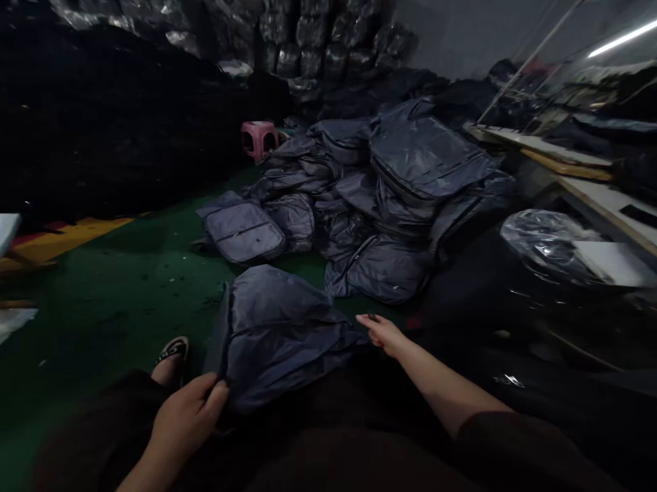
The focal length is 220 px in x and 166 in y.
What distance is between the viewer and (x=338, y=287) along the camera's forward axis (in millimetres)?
1112

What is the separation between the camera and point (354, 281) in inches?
44.79

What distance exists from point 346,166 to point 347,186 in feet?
0.64

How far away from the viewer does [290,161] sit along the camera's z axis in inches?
58.51

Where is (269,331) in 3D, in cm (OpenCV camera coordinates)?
(-10.6, 20.0, 37.5)

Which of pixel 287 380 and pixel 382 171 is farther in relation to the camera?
pixel 382 171

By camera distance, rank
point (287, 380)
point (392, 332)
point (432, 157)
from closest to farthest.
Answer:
point (287, 380) < point (392, 332) < point (432, 157)

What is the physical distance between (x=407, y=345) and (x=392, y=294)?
26.75 inches

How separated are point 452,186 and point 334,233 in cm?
59.1

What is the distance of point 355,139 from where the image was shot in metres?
1.12

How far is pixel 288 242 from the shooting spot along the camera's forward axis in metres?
1.20

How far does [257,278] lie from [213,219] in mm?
942

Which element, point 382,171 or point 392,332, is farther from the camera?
point 382,171

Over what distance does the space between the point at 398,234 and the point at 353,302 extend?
0.51 meters

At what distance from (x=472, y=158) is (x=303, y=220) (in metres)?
0.81

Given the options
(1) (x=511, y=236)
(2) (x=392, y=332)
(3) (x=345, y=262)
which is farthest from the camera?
(3) (x=345, y=262)

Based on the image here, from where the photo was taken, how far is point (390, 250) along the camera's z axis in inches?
45.04

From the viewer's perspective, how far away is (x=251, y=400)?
0.990 ft

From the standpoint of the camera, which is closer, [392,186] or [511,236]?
[511,236]

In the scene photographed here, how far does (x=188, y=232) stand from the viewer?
132.0 centimetres

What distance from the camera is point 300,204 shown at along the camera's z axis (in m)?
1.22

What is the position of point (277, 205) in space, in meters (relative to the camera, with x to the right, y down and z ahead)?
(-0.333, -0.348, 1.398)

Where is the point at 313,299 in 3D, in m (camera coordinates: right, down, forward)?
(-0.036, 0.169, 0.514)
